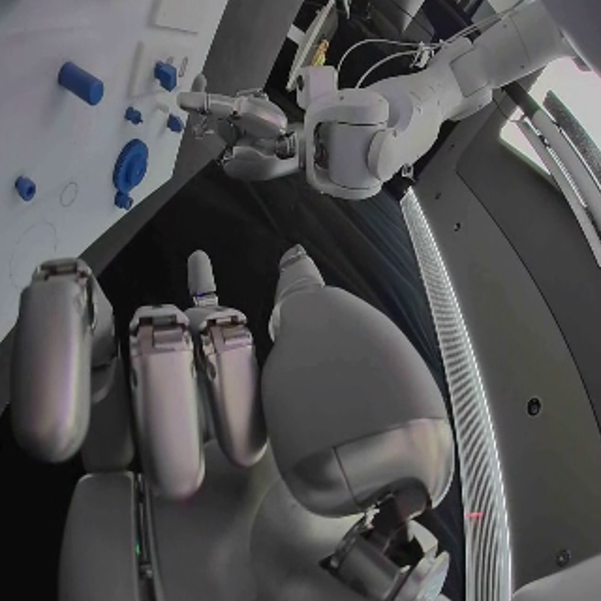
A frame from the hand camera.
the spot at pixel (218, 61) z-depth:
13.8 in.
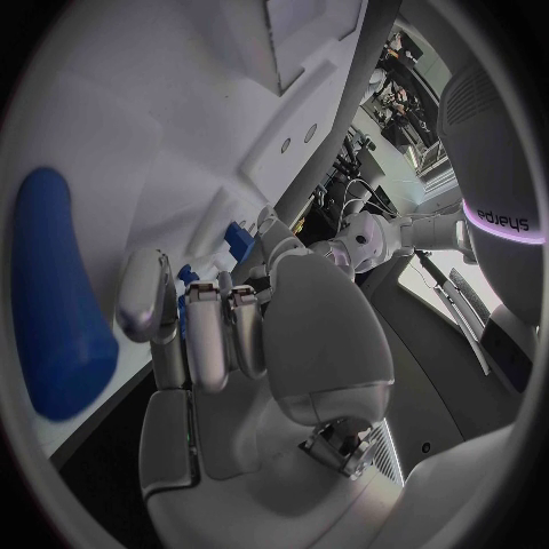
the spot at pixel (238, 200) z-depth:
4.9 in.
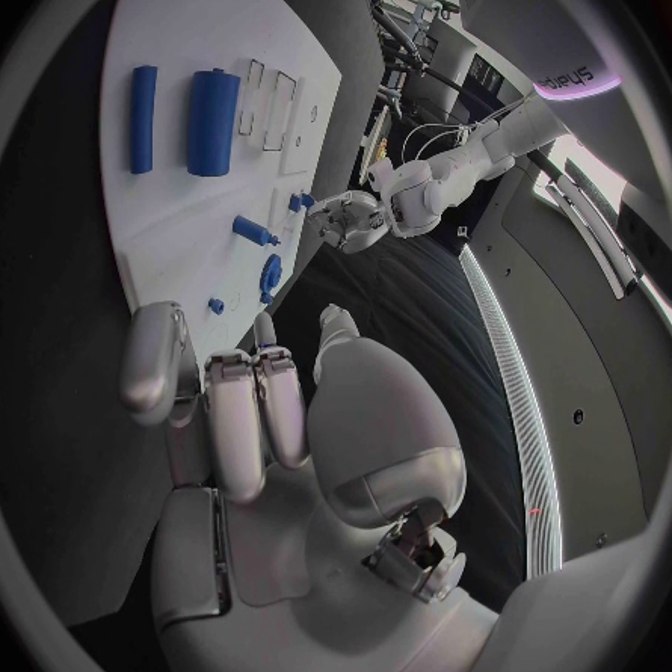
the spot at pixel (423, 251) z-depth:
83.3 in.
